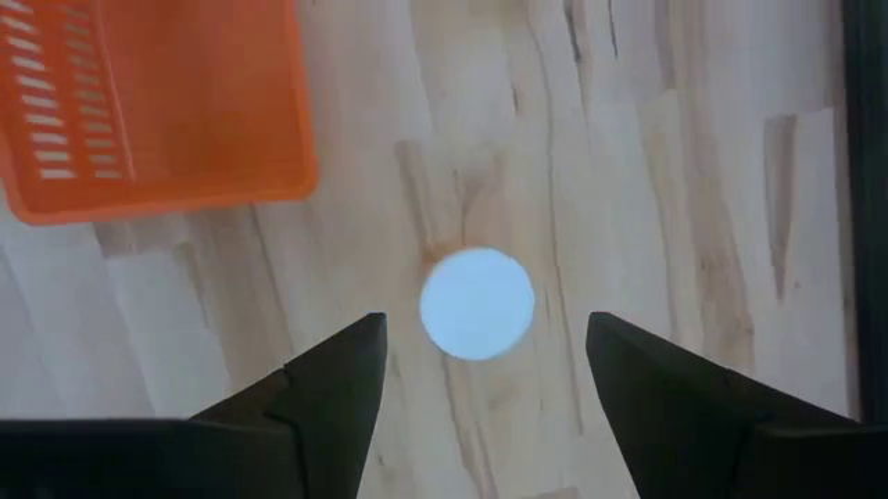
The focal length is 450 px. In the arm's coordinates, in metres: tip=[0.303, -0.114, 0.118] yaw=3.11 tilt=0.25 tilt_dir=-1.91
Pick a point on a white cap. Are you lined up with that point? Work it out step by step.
White cap: pixel (476, 304)
Spot straight below the gripper: (460, 279)
Gap right in the image ≈ 0.006 m
Gap up in the image ≈ -0.010 m
Image right, in the arm's axes = (cos(yaw), sin(yaw)) = (cos(3.11), sin(3.11)) = (-1.000, 0.032)
Image up, in the arm's axes = (-sin(yaw), cos(yaw)) = (-0.032, -1.000)
Move = gap right × image right + gap up × image up = 0.006 × (-1.000, 0.032) + (-0.010) × (-0.032, -1.000) = (-0.006, 0.010) m
New position = tip + move = (0.303, -0.114) + (-0.006, 0.010) = (0.297, -0.104) m
Distance to move = √((-0.006)² + 0.010²) = 0.012 m
Lined up (within 0.02 m)? 0.012 < 0.02, so yes
